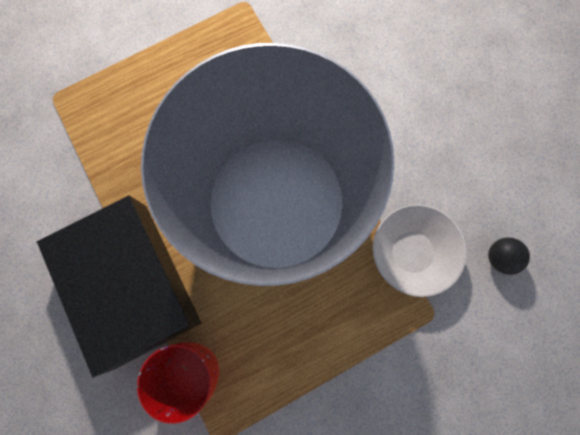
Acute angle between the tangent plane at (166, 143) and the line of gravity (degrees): 4
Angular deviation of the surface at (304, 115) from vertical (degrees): 11
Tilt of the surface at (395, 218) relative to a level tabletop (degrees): 46
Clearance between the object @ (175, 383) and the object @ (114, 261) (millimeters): 7
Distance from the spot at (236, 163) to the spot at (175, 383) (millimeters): 247
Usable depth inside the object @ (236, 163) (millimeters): 151
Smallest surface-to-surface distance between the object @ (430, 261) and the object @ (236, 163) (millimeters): 30
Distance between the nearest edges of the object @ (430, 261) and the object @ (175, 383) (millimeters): 189
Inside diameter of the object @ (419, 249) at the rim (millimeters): 93
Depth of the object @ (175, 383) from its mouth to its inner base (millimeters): 66
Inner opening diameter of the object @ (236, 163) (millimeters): 194
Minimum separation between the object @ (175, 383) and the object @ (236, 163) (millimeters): 78
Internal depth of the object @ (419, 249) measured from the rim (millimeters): 24
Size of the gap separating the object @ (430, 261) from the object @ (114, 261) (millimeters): 195
